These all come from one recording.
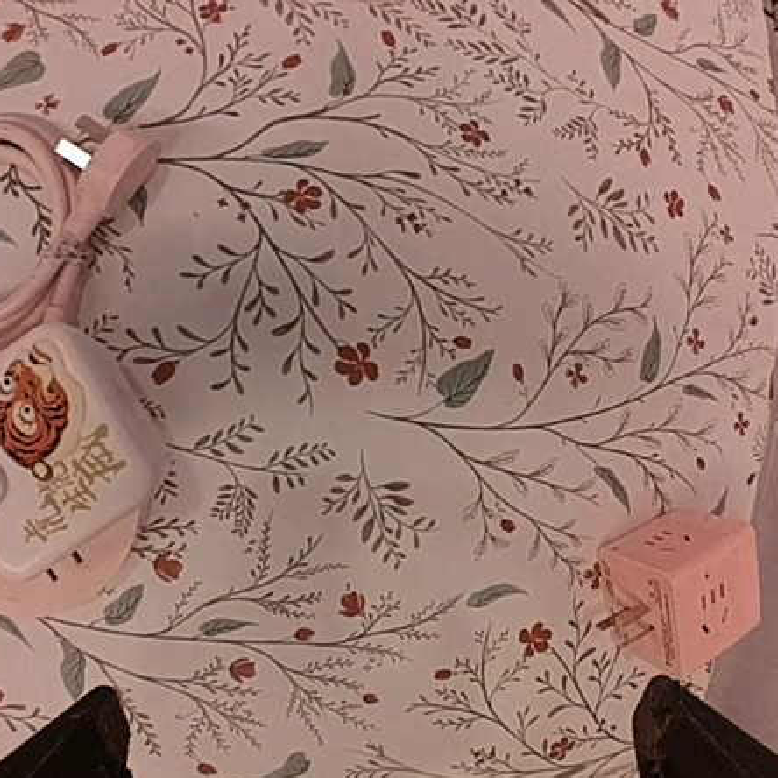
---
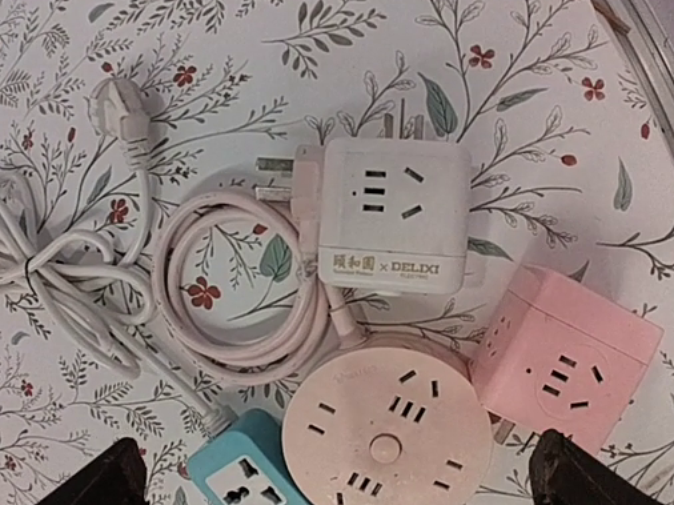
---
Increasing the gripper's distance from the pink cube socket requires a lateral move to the left.
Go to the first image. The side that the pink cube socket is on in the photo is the right.
